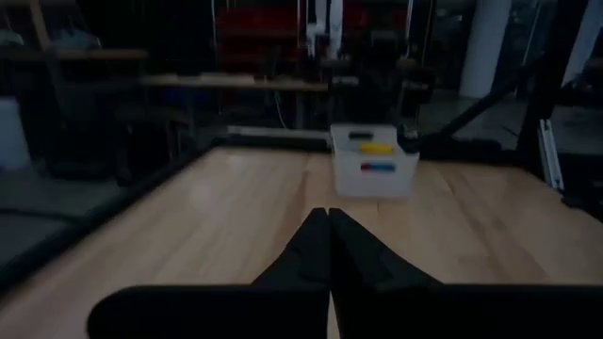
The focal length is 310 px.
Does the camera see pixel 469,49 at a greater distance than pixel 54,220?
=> Yes.
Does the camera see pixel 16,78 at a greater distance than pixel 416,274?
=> Yes.
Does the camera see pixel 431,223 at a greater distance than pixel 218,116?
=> No.
